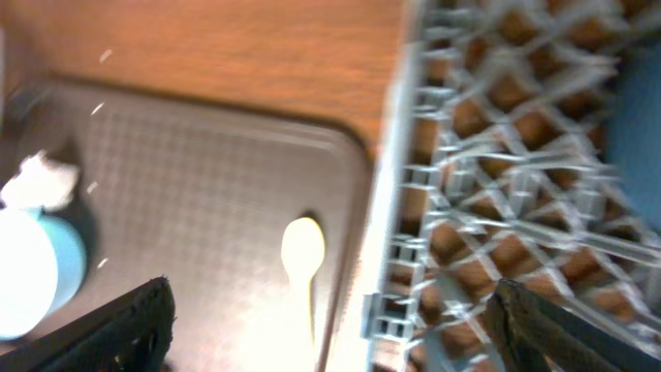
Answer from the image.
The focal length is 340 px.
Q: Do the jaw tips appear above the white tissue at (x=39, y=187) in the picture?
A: No.
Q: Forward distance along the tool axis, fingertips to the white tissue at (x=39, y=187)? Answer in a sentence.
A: The approach-axis offset between the TCP and the white tissue at (x=39, y=187) is 22.5 cm.
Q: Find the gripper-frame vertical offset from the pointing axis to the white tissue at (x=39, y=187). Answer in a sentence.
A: The up/down offset of the white tissue at (x=39, y=187) from the tool axis, in the gripper's frame, is 6.8 cm down.
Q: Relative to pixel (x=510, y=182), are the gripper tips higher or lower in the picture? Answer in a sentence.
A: The gripper tips are lower in the picture.
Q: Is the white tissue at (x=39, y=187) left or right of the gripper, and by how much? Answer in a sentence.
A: Centering the tool tip on the white tissue at (x=39, y=187) calls for a sideways translation of 28.7 cm to the left.
